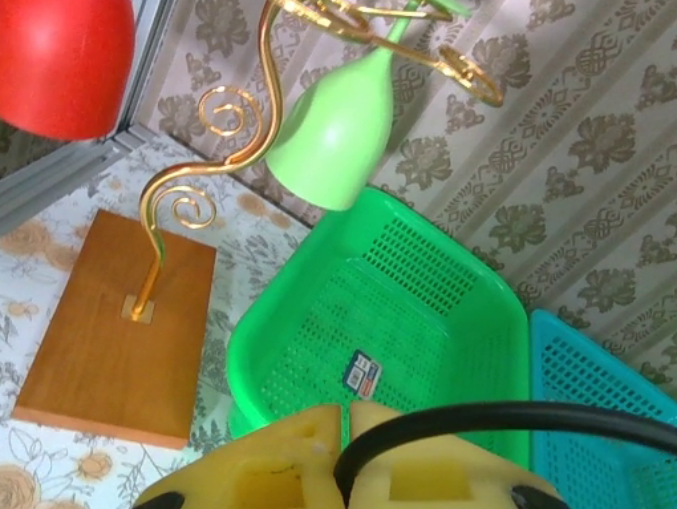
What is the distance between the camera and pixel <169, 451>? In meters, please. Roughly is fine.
0.39m
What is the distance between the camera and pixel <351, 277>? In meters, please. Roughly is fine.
0.65m
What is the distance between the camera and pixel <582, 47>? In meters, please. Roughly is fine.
0.51m
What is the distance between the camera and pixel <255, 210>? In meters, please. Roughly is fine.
0.64m
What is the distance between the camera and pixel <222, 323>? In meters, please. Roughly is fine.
0.50m
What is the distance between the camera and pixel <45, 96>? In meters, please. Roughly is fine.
0.29m
